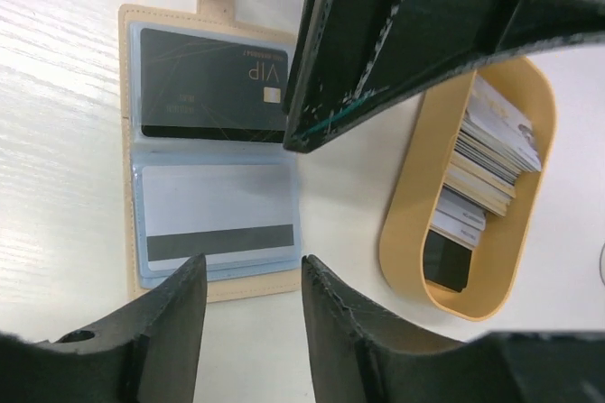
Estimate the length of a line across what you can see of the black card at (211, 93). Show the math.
Physical span ≈ 5.4 cm
Opposite edges: (210, 138), (214, 40)
Span in pixels = √((214 - 210)² + (138 - 40)²) = 98 px
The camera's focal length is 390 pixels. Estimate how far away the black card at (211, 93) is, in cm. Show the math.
Depth = focal length · physical span / span in pixels = 390 · 5.4 / 98 = 21.5 cm
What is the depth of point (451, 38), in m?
0.135
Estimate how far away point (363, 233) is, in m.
0.272
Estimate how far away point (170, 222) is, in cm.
20.4
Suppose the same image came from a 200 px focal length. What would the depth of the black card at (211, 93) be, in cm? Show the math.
Depth = focal length · physical span / span in pixels = 200 · 5.4 / 98 = 11.0 cm
